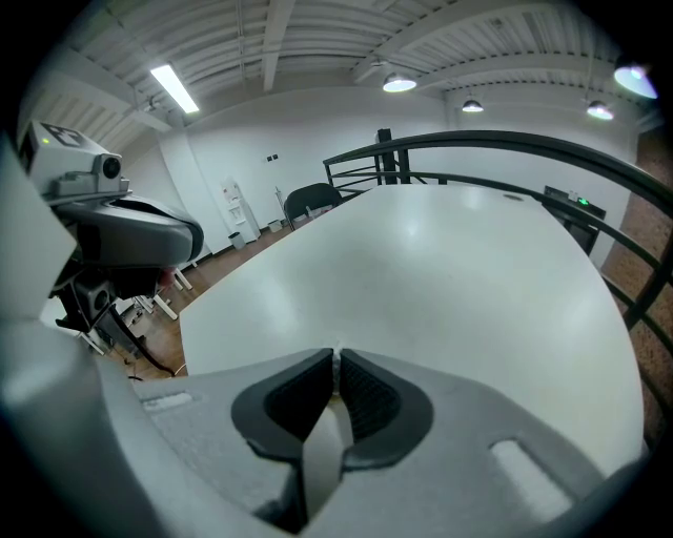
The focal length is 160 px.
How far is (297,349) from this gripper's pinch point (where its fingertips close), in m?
0.049

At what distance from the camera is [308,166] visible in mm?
2731

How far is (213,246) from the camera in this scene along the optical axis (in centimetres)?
262.9

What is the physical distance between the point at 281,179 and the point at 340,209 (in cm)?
289.2

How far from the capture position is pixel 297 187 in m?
2.853

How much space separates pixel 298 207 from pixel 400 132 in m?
3.747

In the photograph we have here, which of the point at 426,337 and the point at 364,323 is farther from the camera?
the point at 364,323

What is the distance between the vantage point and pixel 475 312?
0.121 metres

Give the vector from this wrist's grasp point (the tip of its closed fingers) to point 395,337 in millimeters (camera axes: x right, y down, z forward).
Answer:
(58, 7, 20)

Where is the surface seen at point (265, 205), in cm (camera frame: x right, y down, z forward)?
(-138.7, -122.7, 277.1)

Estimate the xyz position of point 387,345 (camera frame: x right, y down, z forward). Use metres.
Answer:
(0.042, 0.065, 0.124)

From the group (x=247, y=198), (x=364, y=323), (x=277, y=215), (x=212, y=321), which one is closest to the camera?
(x=364, y=323)

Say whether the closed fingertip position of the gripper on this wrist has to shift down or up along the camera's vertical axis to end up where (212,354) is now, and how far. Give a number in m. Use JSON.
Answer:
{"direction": "down", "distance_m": 0.047}

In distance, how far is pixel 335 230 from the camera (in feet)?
1.101

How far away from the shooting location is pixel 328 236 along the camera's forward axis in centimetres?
31.7

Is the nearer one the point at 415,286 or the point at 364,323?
the point at 364,323

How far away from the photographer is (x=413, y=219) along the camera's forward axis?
304mm

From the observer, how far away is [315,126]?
7.826ft

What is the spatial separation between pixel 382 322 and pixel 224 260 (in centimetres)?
301.5

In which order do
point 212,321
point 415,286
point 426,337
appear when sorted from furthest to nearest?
1. point 212,321
2. point 415,286
3. point 426,337

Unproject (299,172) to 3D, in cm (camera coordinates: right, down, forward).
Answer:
(-74.2, -185.8, 273.2)

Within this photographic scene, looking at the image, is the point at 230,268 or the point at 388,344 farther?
the point at 230,268

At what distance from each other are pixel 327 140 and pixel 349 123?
2.015 ft

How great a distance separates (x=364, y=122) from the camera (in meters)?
2.584

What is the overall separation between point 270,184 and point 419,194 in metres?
2.999

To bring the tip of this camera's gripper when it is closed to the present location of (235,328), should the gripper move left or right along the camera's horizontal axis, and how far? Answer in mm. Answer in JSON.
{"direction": "left", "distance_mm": 122}

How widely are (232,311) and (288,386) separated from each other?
0.182m
